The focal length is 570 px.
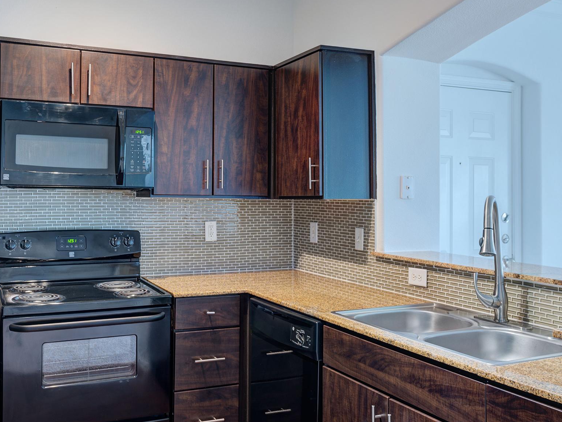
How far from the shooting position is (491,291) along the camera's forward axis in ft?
7.52

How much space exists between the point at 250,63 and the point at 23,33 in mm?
1245

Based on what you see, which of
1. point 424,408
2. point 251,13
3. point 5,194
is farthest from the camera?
point 251,13

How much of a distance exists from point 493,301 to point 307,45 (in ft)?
6.25

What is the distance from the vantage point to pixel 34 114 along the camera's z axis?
2559mm

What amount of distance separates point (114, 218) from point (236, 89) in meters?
0.98

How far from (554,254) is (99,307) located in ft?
9.25

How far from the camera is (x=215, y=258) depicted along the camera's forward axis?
3.38 m

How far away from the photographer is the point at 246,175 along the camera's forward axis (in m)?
3.14

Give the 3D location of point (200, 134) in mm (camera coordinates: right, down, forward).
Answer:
(-432, -406, 3007)

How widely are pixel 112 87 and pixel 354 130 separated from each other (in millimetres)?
1221

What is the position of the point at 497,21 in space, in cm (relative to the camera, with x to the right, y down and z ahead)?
(95, -84, 260)

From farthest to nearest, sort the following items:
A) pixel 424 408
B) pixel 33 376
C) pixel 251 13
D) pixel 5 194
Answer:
pixel 251 13, pixel 5 194, pixel 33 376, pixel 424 408

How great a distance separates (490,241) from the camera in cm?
209

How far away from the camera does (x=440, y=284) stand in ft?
8.29

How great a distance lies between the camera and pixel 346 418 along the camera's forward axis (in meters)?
2.12

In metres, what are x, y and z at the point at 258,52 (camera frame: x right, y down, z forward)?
(-0.14, -0.97, 3.45)

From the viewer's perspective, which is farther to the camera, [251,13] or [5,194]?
[251,13]

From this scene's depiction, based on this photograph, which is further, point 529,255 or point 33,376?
point 529,255

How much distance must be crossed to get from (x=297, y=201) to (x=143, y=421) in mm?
1615

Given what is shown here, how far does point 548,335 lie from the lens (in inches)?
78.2

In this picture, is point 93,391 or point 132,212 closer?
point 93,391

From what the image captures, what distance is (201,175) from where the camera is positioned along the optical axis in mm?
3019
